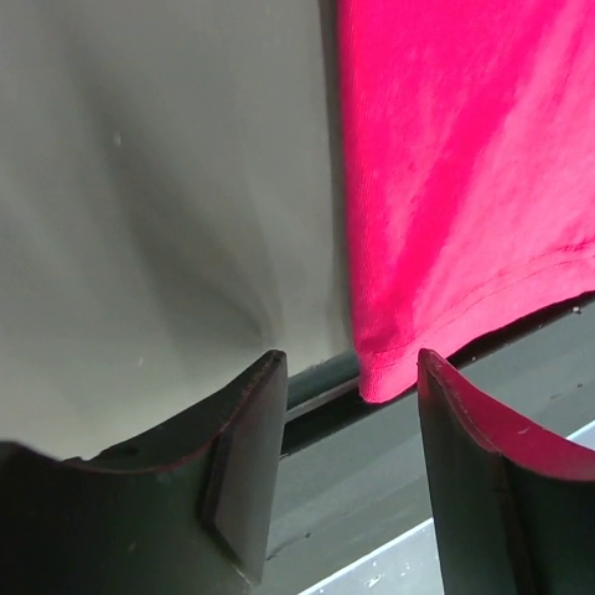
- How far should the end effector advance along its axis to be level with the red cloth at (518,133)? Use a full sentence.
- Along the gripper's pointing direction, the red cloth at (518,133) lies ahead of the fingertips by 0.052 meters.
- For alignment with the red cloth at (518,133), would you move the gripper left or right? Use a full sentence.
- The lateral correction needed for the red cloth at (518,133) is to the right.
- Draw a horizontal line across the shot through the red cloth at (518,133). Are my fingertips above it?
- No.
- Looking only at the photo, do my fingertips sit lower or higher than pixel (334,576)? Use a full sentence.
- The fingertips are higher in the photo.
